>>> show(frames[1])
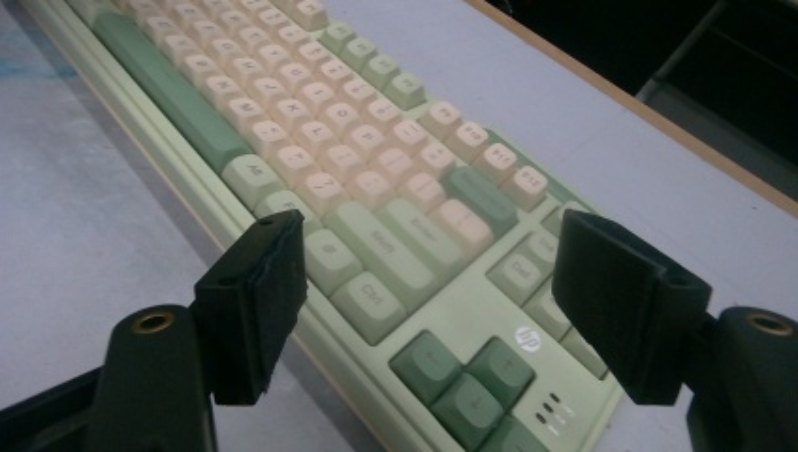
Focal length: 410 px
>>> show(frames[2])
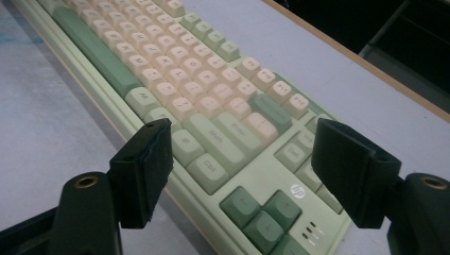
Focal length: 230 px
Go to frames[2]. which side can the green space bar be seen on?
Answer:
left
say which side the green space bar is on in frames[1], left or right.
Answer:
left
